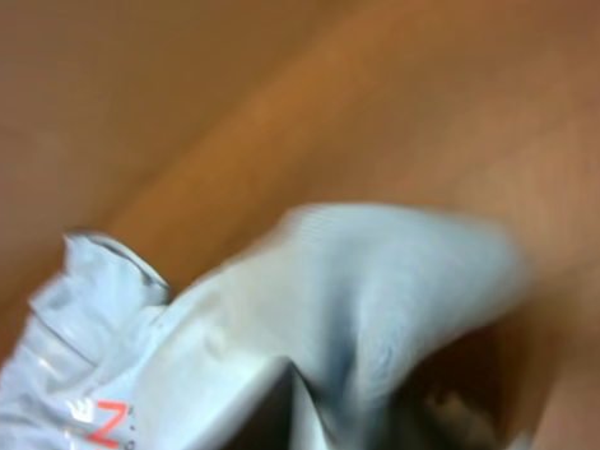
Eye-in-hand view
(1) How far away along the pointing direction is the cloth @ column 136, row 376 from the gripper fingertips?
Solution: 231 mm
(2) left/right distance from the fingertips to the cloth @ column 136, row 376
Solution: left 199 mm
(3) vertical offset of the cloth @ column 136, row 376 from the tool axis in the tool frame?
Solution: down 227 mm
